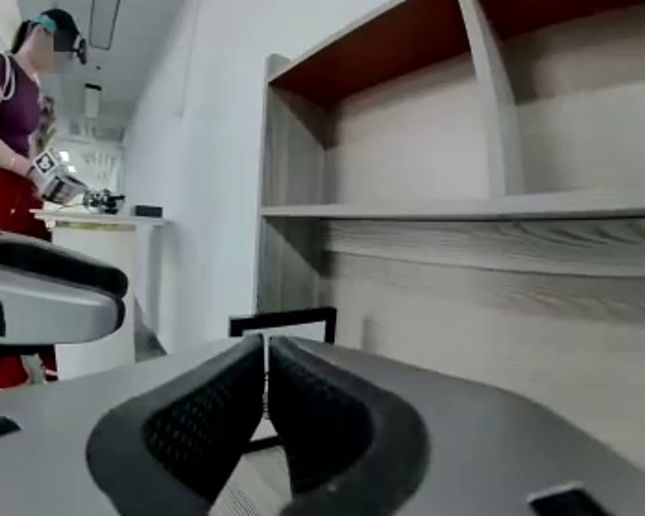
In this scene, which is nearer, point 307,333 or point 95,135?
point 307,333

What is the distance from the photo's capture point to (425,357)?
0.390m

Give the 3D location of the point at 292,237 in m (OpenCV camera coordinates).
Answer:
(-0.049, -0.033, 0.466)

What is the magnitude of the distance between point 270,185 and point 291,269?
14.4 centimetres

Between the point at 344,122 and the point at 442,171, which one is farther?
the point at 344,122

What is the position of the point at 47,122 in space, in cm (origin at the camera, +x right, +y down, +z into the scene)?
(-376.7, -170.7, 238.0)

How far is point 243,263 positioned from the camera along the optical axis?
0.743 meters

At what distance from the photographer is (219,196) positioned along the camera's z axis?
0.848 metres

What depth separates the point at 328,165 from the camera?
49.6 cm

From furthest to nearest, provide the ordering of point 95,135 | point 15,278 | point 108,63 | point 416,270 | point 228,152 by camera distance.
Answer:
point 95,135 > point 108,63 > point 228,152 > point 416,270 > point 15,278

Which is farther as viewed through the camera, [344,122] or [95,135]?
[95,135]

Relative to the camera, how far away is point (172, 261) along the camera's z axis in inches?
48.69

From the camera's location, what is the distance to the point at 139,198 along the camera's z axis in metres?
2.011

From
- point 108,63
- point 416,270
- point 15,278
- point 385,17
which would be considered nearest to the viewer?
point 15,278

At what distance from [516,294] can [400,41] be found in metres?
0.335

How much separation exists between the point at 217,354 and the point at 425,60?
1.422ft

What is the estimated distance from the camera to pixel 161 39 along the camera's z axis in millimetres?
1898

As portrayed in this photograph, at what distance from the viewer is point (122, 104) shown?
3.047m

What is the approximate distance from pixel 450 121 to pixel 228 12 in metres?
1.099

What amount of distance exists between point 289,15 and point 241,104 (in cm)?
29.9

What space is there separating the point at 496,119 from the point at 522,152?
0.115 metres

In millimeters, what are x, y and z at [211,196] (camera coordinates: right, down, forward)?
(-379, -203, 889)

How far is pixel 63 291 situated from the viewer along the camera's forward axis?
0.100m
